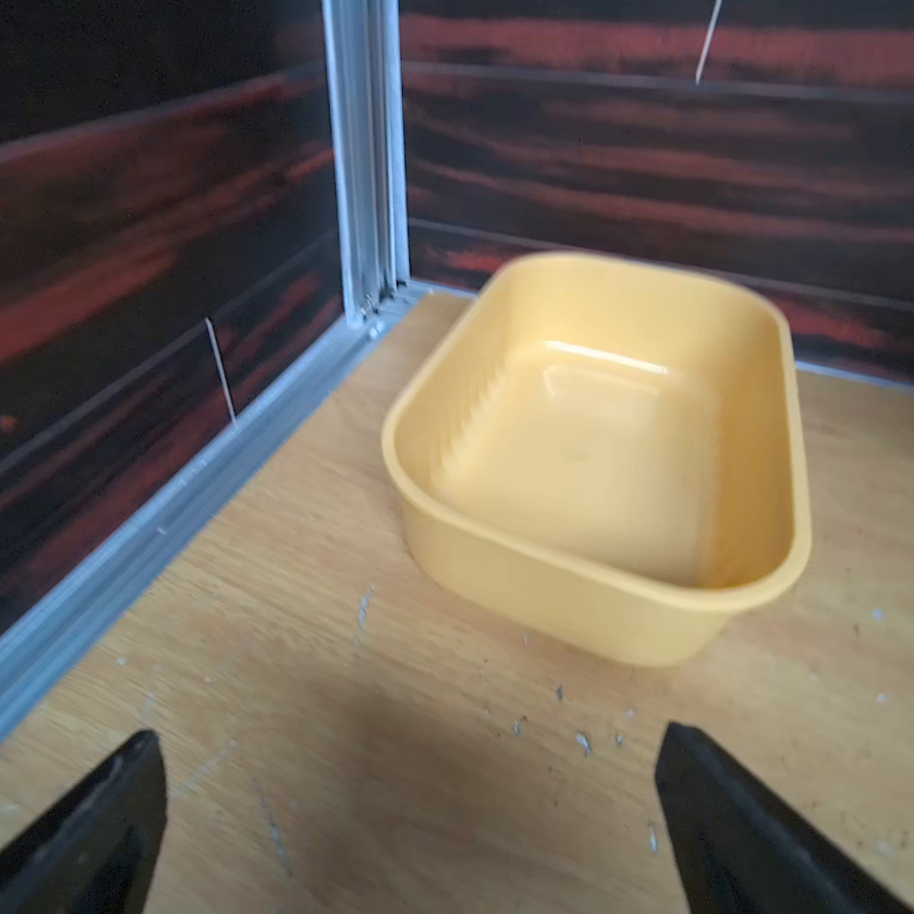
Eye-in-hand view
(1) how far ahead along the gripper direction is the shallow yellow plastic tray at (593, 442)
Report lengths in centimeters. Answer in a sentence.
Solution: The axial distance from the jaws to the shallow yellow plastic tray is 22.7 centimeters.
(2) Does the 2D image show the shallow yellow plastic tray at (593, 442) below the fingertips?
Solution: No.
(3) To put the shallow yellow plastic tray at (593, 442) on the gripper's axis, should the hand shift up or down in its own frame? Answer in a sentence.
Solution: To aim directly at the shallow yellow plastic tray at (593, 442), the end effector must shift, in its own frame, down.
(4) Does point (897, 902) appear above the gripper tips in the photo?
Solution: No.
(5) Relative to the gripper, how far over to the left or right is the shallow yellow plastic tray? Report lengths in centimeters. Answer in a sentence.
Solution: The side-to-side move that centers the gripper on the shallow yellow plastic tray is 11.7 centimeters to the right.
